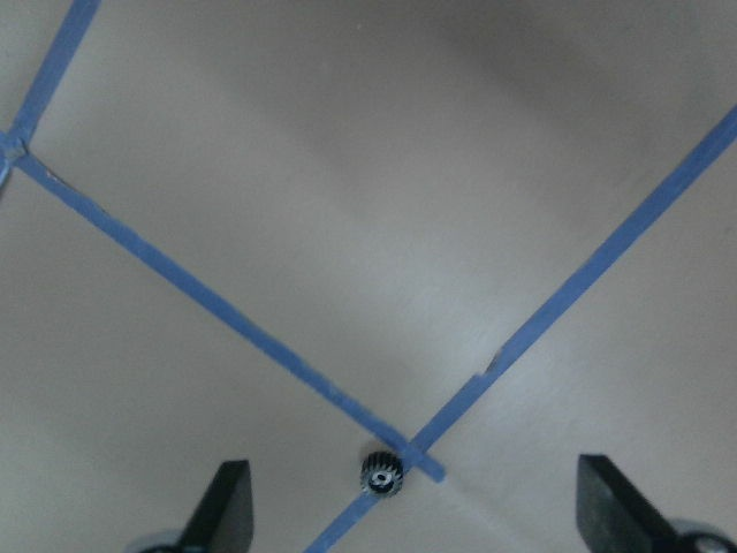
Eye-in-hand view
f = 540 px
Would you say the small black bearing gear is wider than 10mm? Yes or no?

yes

